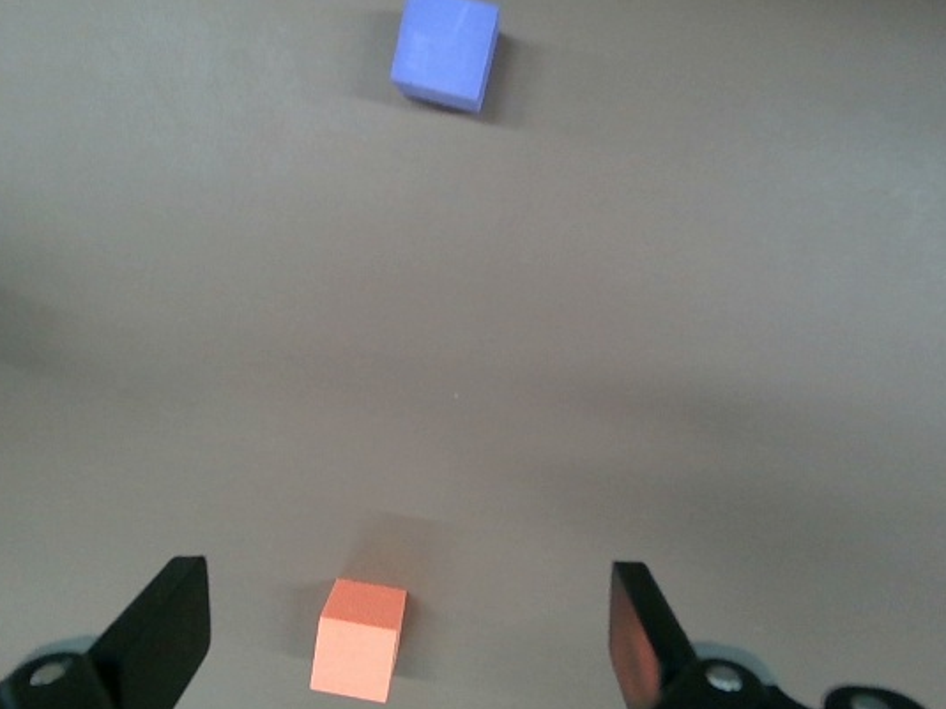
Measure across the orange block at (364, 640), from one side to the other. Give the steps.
Physical size ≈ 6.3 cm
Edges: (316, 632), (398, 647)
Size in pixels = √((398 - 316)² + (647 - 632)²) = 83 px
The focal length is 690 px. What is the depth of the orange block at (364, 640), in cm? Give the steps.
Distance from the camera = focal length × physical size / size in pixels = 690 × 6.3 / 83 = 52.4 cm
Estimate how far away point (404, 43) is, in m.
0.440
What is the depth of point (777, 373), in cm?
53.0
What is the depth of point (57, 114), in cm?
51.7
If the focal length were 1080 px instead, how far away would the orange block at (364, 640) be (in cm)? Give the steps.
Distance from the camera = focal length × physical size / size in pixels = 1080 × 6.3 / 83 = 82.0 cm
